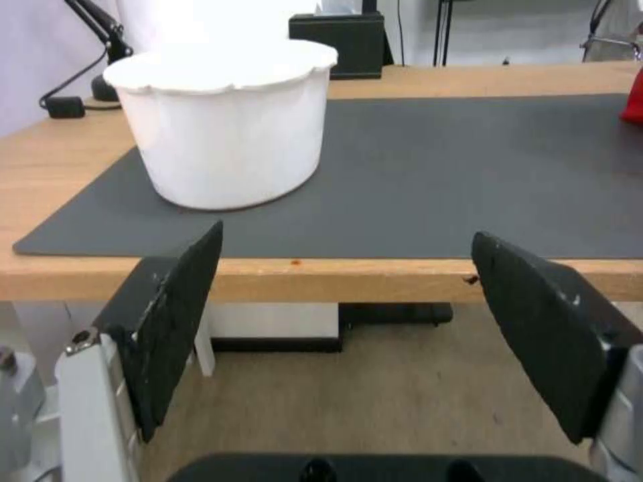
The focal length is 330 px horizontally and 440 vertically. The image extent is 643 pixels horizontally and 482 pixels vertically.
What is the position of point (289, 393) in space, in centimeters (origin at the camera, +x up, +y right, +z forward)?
(-38.2, -10.3, 109.5)

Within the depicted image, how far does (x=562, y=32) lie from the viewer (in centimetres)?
282.9

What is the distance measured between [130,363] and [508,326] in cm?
10.8

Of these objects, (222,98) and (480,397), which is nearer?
(222,98)

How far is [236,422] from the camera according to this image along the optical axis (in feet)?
3.377

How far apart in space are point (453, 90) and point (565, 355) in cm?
63.8

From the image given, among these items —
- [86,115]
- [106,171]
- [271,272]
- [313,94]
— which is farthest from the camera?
[86,115]

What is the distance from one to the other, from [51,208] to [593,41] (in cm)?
263.2

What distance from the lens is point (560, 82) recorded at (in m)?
0.665

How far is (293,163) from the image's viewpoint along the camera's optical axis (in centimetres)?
33.2

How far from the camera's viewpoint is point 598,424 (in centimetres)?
7.7

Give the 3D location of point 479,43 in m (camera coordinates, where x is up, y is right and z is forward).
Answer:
(1.332, 1.434, 2.891)

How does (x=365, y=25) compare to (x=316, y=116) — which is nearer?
(x=316, y=116)

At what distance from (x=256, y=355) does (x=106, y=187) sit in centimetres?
91.8

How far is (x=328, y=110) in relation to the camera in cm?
55.4

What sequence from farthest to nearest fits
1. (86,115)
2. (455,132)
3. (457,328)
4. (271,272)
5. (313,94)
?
(457,328) → (86,115) → (455,132) → (313,94) → (271,272)

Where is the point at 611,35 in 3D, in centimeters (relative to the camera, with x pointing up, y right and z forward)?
(87.3, 165.5, 182.5)

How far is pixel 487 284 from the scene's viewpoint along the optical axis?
0.373ft

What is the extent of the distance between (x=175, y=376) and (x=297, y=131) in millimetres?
250

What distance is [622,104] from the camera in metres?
0.541

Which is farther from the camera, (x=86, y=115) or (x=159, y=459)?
(x=159, y=459)

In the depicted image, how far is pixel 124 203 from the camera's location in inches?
13.36

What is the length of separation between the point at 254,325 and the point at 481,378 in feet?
2.646
